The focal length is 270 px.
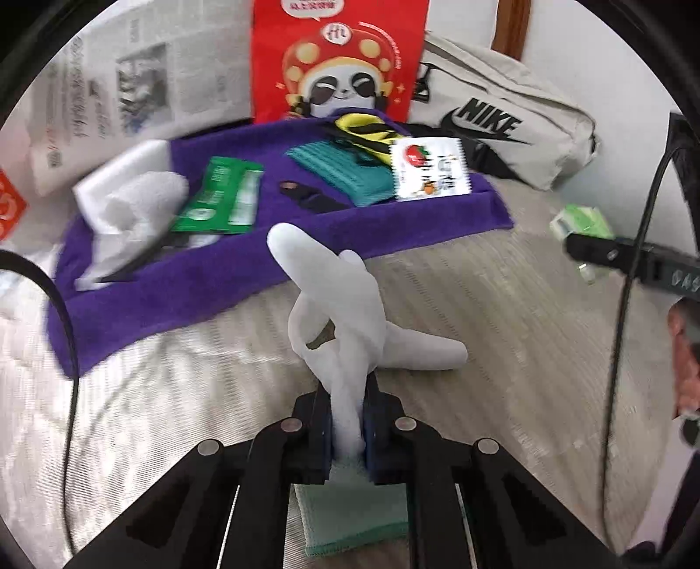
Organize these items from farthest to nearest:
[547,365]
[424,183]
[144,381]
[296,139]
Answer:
[296,139], [424,183], [547,365], [144,381]

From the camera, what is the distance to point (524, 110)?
250 millimetres

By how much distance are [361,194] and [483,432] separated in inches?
7.44

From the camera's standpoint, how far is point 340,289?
0.367 feet

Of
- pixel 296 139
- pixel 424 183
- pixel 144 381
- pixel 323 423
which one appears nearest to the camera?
pixel 323 423

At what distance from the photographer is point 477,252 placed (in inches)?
7.93

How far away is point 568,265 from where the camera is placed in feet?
0.713

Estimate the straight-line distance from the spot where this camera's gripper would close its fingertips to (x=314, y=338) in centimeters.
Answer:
2.4

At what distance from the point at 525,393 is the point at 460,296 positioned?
8.0cm

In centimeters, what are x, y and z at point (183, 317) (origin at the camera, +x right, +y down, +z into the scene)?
(-9.0, 0.8, 13.0)

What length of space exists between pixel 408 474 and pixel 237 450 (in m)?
0.051

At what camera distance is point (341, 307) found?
11.1cm

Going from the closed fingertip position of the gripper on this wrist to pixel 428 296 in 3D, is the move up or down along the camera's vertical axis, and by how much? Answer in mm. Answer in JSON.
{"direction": "up", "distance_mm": 39}

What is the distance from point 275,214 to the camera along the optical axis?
0.194 metres

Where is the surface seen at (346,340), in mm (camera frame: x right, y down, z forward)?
(0, 14, 105)

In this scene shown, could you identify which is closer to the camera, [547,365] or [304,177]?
[547,365]

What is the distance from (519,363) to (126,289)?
23.7 centimetres

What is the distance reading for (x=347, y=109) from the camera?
0.900 feet

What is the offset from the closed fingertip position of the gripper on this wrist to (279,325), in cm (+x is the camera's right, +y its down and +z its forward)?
(-3.7, -2.3, 1.6)

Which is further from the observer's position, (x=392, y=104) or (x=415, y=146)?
(x=392, y=104)

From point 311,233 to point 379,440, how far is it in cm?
11.1

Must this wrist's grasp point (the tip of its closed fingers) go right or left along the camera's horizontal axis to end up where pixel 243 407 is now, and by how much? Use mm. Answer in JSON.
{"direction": "left", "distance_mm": 50}

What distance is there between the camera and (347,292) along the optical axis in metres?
0.112

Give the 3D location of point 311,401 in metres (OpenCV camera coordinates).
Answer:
(-0.012, 0.036, 0.093)

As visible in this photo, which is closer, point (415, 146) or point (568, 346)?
point (568, 346)

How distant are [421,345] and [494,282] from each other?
0.343 feet

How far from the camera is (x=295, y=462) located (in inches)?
2.59
